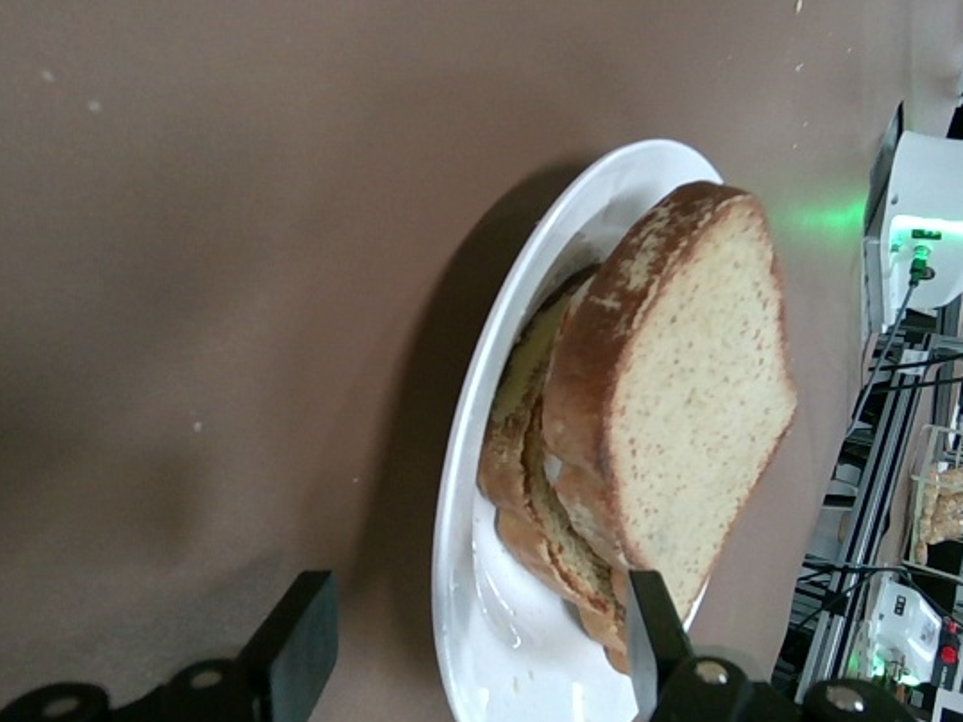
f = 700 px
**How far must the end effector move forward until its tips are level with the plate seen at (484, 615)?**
It's 0.05 metres.

